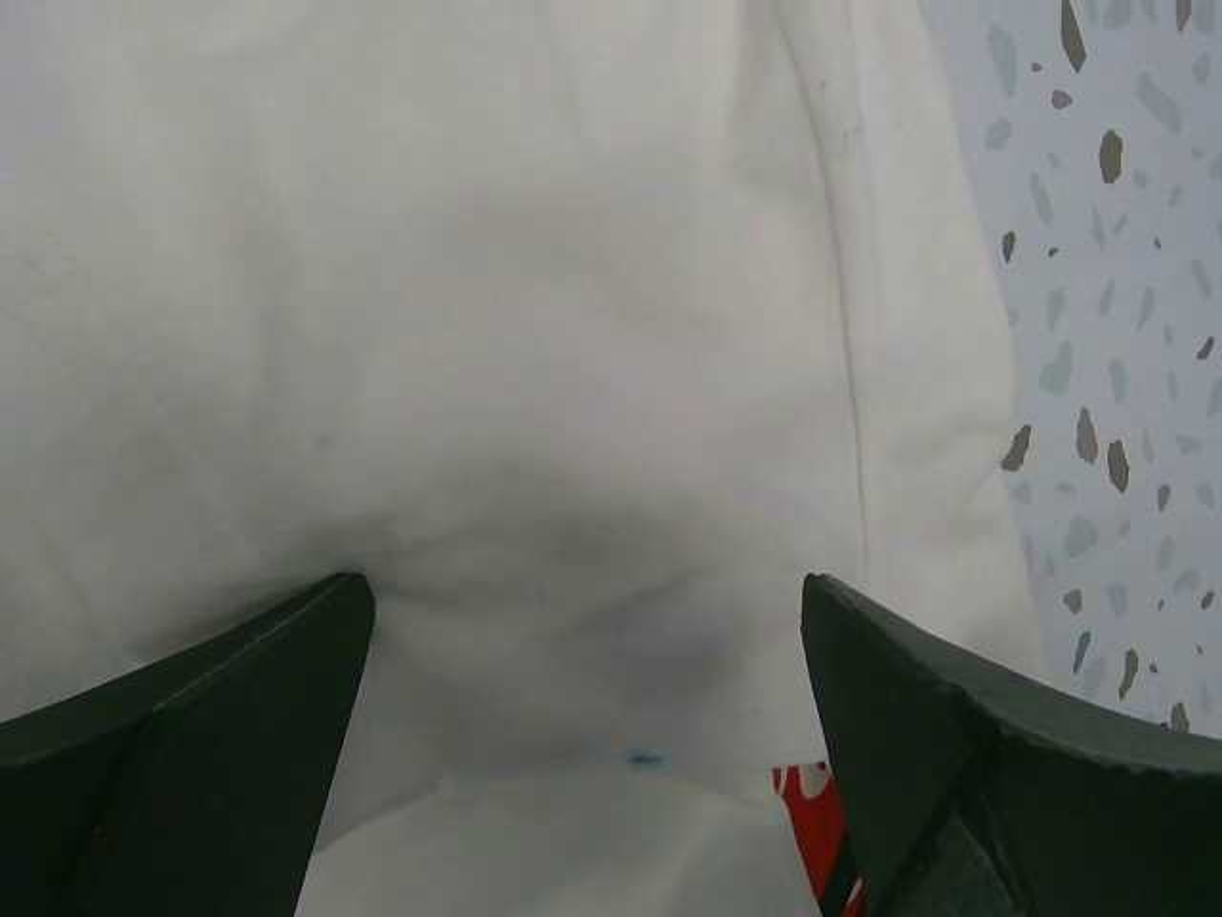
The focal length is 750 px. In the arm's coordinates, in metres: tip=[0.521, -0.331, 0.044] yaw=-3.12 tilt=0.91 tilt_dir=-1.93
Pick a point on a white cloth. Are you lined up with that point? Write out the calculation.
White cloth: at (579, 319)
Where the gripper would land if lowered vertically: (539, 569)
Offset right in the picture ≈ 0.008 m
Offset up in the picture ≈ 0.057 m
Picture right, in the arm's axes = (cos(yaw), sin(yaw)) = (cos(-3.12), sin(-3.12)) = (-1.000, -0.022)
Picture up, in the arm's axes = (-sin(yaw), cos(yaw)) = (0.022, -1.000)
Move = offset right × picture right + offset up × picture up = 0.008 × (-1.000, -0.022) + 0.057 × (0.022, -1.000) = (-0.007, -0.057) m
Goal = tip + move = (0.521, -0.331) + (-0.007, -0.057) = (0.514, -0.388) m
Distance to move = √((-0.007)² + (-0.057)²) = 0.057 m
Lined up (within 0.02 m)? 0.057 ≥ 0.02, so no
